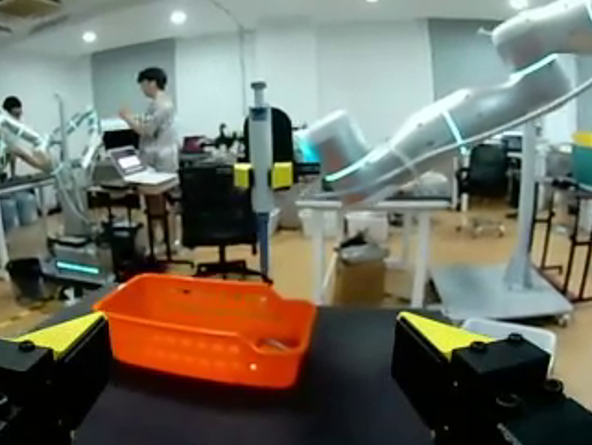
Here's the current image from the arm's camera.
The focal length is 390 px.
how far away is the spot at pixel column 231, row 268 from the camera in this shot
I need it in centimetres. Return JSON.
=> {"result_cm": 270.7}
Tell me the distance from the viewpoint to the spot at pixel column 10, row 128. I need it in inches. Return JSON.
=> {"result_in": 83.8}
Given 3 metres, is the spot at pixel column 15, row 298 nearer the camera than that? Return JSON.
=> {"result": true}
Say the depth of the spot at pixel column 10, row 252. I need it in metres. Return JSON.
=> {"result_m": 3.124}
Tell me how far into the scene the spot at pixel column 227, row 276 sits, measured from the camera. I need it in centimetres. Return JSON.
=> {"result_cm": 268.9}
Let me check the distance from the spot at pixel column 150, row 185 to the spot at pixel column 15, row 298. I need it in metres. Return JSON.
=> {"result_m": 1.277}
